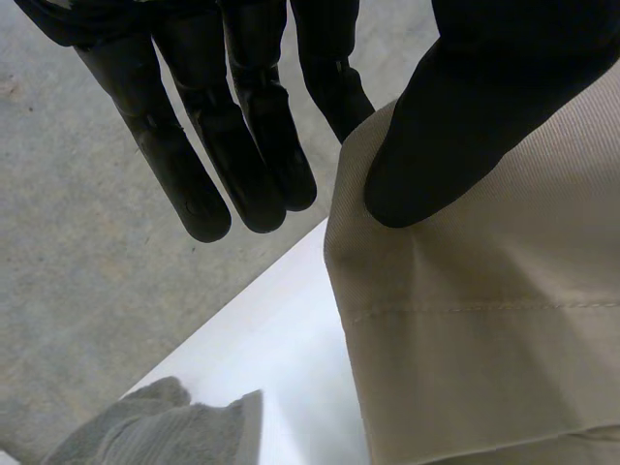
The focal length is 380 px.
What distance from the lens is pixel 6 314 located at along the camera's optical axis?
19.73 inches

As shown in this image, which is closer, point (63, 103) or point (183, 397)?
point (183, 397)

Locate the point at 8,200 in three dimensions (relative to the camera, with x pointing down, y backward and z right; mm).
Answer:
(-47, -491, -394)

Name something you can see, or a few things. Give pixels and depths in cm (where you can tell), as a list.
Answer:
- towel [166,431]: 27.1 cm
- shorts [483,339]

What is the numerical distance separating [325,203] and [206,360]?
1.049ft

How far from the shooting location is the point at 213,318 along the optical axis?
586mm

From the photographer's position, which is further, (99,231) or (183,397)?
(99,231)

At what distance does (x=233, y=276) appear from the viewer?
23.74 inches

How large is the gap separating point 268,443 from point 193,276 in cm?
36.4

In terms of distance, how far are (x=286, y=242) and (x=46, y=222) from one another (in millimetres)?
340

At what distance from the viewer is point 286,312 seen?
0.42 m

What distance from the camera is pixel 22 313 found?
0.51 m

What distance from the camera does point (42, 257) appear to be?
50.9cm

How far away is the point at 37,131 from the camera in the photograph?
0.50 meters

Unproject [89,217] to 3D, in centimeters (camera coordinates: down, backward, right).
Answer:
(-2.6, -52.5, -30.8)

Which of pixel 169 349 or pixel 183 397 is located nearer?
pixel 183 397

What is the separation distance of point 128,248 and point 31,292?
0.437 feet

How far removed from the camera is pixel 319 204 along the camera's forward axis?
0.64 m
